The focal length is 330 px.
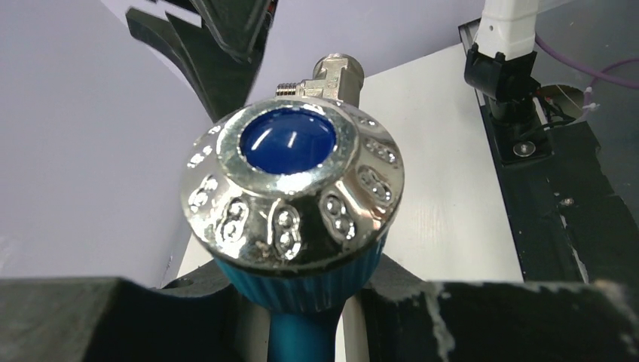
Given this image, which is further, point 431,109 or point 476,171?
point 431,109

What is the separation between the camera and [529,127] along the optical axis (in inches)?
20.51

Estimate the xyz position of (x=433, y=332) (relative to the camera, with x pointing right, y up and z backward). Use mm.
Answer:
(10, -14, -31)

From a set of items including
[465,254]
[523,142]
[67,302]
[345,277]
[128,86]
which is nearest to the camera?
[67,302]

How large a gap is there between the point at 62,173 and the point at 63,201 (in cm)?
5.4

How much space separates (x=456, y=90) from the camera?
655mm

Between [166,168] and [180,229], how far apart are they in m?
0.160

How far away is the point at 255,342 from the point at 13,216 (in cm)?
68.3

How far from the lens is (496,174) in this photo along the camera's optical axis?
516mm

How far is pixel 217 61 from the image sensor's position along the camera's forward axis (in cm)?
23.4

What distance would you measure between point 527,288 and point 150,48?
1017 mm

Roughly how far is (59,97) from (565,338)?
2.741ft

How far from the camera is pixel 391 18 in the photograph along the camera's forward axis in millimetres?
737

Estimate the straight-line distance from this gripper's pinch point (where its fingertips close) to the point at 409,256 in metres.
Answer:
0.399

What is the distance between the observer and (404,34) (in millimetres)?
764

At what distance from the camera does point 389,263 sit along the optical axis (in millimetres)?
90

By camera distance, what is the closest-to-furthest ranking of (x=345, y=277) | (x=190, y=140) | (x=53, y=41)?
(x=345, y=277) < (x=53, y=41) < (x=190, y=140)

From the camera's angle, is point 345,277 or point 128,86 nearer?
point 345,277

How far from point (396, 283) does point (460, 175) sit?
20.50 inches

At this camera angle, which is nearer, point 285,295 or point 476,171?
point 285,295

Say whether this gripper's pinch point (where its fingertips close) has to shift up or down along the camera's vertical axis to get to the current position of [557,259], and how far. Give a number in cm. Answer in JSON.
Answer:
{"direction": "down", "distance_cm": 7.8}

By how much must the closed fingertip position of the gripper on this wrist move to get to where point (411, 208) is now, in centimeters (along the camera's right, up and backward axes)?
(15.3, -2.4, -40.7)

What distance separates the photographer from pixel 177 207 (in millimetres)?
835

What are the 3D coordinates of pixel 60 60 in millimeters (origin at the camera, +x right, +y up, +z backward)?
(-530, 250, -651)

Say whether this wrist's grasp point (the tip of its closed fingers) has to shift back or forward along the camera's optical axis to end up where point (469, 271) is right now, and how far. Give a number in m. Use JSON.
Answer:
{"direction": "forward", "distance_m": 0.309}

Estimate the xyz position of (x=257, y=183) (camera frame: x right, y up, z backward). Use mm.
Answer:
(-12, 0, -61)

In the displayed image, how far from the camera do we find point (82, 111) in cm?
67.0
